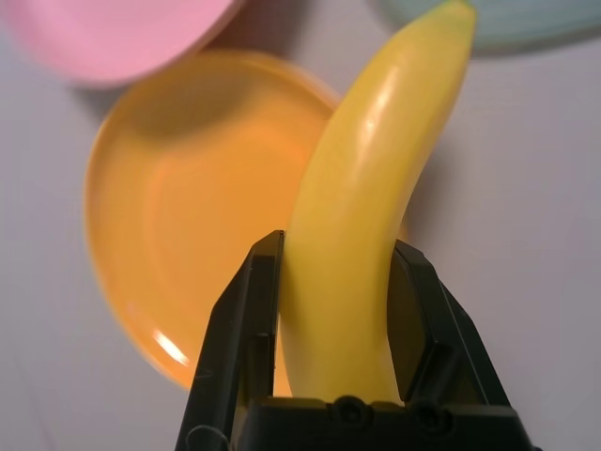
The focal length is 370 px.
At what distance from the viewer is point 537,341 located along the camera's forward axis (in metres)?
0.172

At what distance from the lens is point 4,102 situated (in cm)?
26.9

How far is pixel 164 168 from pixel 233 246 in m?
0.064

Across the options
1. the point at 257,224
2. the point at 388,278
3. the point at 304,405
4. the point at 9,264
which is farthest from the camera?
the point at 9,264

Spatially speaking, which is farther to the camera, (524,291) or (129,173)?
(129,173)

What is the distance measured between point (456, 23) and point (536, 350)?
0.150 metres

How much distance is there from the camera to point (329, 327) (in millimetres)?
104

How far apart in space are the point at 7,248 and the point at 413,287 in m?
0.334

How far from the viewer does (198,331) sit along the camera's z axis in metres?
0.245

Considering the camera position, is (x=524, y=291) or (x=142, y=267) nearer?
(x=524, y=291)

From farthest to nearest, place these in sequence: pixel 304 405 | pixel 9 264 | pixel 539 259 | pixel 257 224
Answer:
pixel 9 264, pixel 257 224, pixel 539 259, pixel 304 405

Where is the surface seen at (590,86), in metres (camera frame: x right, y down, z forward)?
(0.116, -0.056, 0.147)

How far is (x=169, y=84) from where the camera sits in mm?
196

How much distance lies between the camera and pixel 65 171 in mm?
260

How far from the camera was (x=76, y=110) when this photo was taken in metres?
0.246

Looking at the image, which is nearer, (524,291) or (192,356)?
(524,291)

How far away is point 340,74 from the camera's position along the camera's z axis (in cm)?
18.5

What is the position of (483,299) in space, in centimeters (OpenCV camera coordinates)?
(8.8, 3.5, 17.8)

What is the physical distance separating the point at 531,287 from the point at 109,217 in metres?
0.242

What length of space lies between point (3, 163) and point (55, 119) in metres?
0.069

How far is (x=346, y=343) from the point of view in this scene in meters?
0.104

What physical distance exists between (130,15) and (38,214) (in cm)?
16.5

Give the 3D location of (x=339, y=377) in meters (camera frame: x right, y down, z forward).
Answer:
(0.011, 0.042, 0.105)
